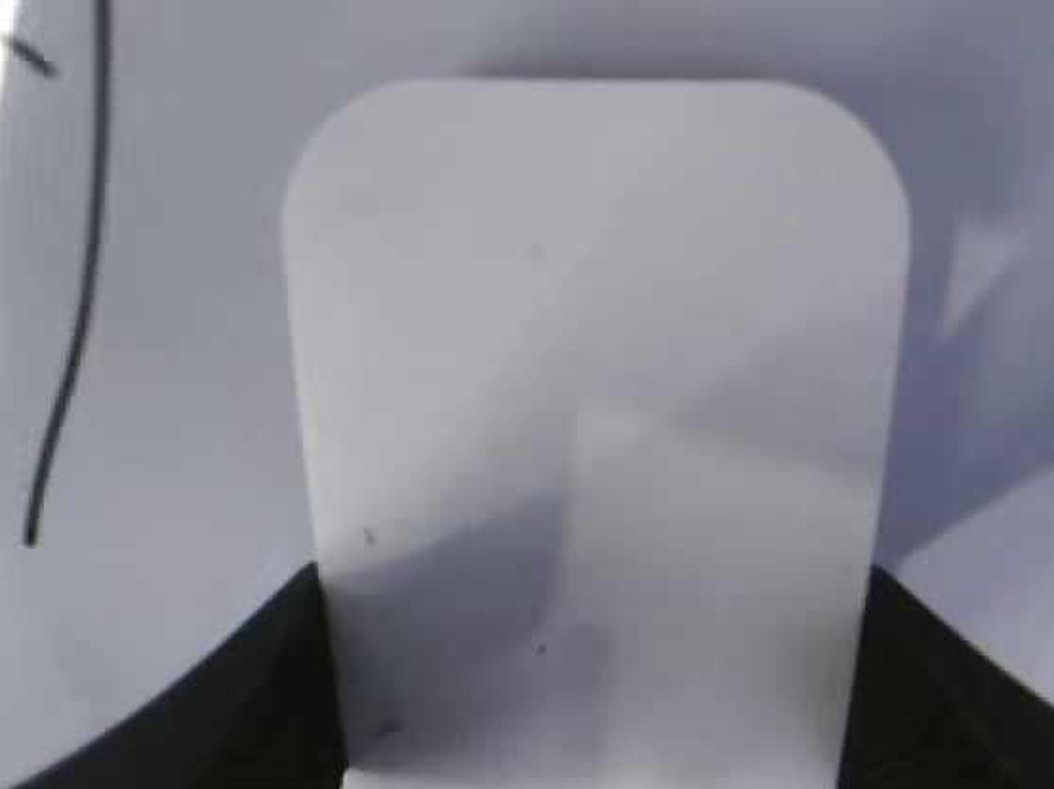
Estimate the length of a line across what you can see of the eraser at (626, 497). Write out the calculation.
True size: about 6.2 cm
Opposite edges: (309, 497), (879, 497)
Size in the image = 879 - 309 = 570 px
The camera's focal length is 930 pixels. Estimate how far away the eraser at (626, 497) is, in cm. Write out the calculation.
Distance from the camera = focal length * true size / size in the image = 930 * 6.2 / 570 = 10.1 cm
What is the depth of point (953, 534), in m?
0.15
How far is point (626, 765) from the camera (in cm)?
11.6
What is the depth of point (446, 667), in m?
0.11
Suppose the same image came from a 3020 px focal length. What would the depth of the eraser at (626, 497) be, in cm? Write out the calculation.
Distance from the camera = focal length * true size / size in the image = 3020 * 6.2 / 570 = 32.8 cm
